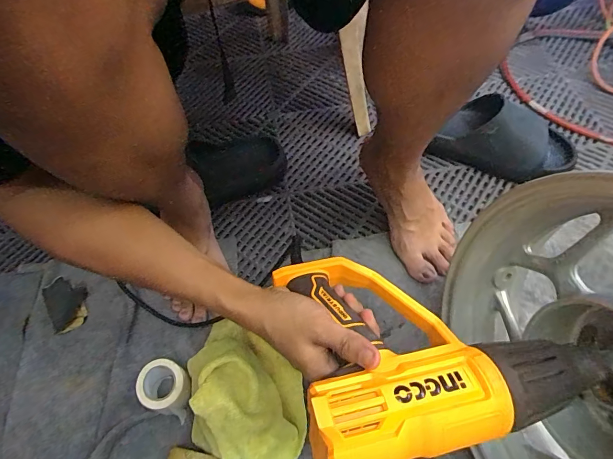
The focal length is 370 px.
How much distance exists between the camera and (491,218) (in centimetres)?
39.7

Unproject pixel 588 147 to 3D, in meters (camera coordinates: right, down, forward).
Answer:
(0.504, -0.146, 0.690)

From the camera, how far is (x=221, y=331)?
509 millimetres

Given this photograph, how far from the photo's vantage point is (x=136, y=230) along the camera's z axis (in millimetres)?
332

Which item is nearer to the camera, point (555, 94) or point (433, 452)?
point (433, 452)

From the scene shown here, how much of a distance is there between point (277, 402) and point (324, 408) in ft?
0.68

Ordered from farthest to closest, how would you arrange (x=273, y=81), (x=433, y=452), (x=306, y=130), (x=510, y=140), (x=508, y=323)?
(x=273, y=81)
(x=306, y=130)
(x=510, y=140)
(x=508, y=323)
(x=433, y=452)

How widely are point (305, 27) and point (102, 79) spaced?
790 millimetres

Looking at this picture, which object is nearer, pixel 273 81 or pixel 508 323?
pixel 508 323

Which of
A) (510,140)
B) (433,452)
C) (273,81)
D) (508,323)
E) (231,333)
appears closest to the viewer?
(433,452)

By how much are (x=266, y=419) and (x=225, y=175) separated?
431mm

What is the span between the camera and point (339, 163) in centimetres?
69.7

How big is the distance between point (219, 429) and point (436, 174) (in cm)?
53.5

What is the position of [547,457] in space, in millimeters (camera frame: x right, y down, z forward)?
(261, 248, 402)

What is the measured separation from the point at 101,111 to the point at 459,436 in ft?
1.03

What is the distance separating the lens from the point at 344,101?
0.77 m

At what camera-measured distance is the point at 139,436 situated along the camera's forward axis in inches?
18.81

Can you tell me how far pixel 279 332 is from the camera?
1.047 feet

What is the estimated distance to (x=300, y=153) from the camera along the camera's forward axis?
2.341 ft

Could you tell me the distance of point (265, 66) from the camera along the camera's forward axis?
33.51 inches

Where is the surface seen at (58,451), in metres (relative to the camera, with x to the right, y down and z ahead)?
(-0.340, 0.305, 0.482)

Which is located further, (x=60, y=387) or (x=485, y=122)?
(x=485, y=122)

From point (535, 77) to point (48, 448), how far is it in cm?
107.2
